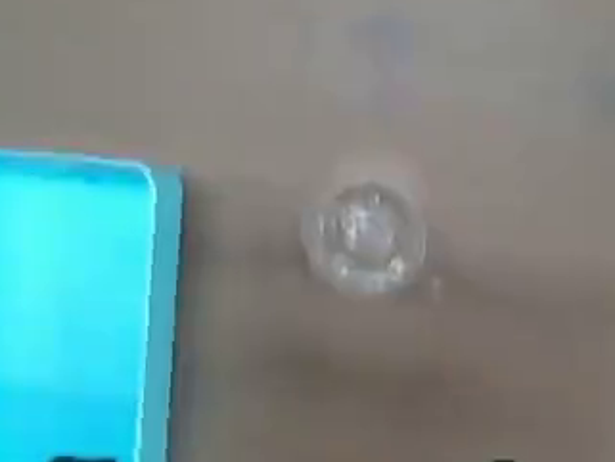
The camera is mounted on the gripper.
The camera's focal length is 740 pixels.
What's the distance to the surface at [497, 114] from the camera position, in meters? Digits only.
0.561
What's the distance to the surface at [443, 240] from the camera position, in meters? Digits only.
0.580
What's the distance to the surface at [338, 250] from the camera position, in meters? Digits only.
0.590
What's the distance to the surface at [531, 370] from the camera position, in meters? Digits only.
0.588
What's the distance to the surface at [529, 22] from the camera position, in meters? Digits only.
0.549
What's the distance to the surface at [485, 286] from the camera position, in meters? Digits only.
0.582
